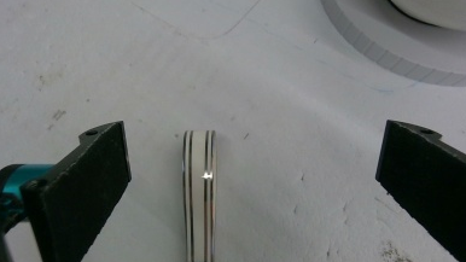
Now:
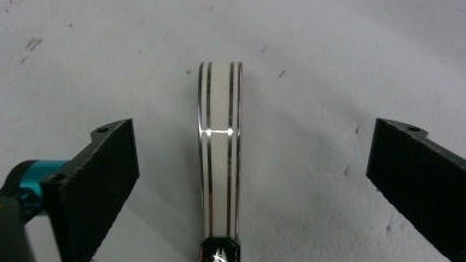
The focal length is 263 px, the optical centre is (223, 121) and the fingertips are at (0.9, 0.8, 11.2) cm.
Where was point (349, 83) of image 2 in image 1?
[295, 142]
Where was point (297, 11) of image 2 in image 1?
[257, 89]
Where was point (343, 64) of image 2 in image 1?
[291, 128]
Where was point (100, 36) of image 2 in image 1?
[110, 109]
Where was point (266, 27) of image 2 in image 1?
[234, 101]
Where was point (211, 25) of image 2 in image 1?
[194, 100]
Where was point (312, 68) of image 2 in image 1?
[268, 131]
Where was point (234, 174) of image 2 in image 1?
[209, 210]
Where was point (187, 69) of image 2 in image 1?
[176, 133]
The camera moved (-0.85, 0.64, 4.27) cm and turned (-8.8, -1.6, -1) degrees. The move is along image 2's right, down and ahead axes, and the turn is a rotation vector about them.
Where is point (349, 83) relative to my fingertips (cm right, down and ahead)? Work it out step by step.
Match in image 1: (295, 142)
Lens distortion: small
With the camera's turn undone = (295, 142) rotated by (8.8, 1.6, 1) degrees = (303, 103)
Shift in x = 303 − 349 = -46 px
Pixels from centre = 303 − 223 = 80 px
Depth = (focal length × move right − pixels from centre × move ahead) ÷ shift = (263 × (-0.85) − 80 × 4.27) ÷ (-46) = (-223.55 − 341.6) ÷ (-46) = -565.15 ÷ (-46) = 12.3 cm
Right of the camera = (x − centre x) × depth ÷ focal length = (349 − 223) × 12.3 ÷ 263 = 5.9 cm
Down from the camera = (y − centre y) × depth ÷ focal length = (83 − 121) × 12.3 ÷ 263 = -1.8 cm
From the fingertips = (right, down, depth) − fingertips = (5.9, -1.8, 12.3) − (0.9, 0.8, 11.2) = (5.0, -2.6, 1.1) cm
If I closed now, would that point be between the fingertips? no
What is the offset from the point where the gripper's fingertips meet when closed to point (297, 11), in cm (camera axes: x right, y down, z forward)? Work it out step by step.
Match in image 1: (257, 89)
Lens distortion: small
With the camera's turn undone = (257, 89) rotated by (8.8, 1.6, 1) degrees = (267, 47)
Shift in y = 47 − 11 = 36 px
Pixels from centre = 47 − 121 = -74 px
Depth = (focal length × move down − pixels from centre × move ahead) ÷ shift = (263 × 0.64 − (-74) × 4.27) ÷ 36 = (168.32 − (-315.98)) ÷ 36 = 484.3 ÷ 36 = 13.5 cm
Right of the camera = (x − centre x) × depth ÷ focal length = (297 − 223) × 13.5 ÷ 263 = 3.8 cm
Down from the camera = (y − centre y) × depth ÷ focal length = (11 − 121) × 13.5 ÷ 263 = -5.6 cm
From the fingertips = (right, down, depth) − fingertips = (3.8, -5.6, 13.5) − (0.9, 0.8, 11.2) = (2.9, -6.4, 2.3) cm
If I closed now, would that point be between the fingertips? no
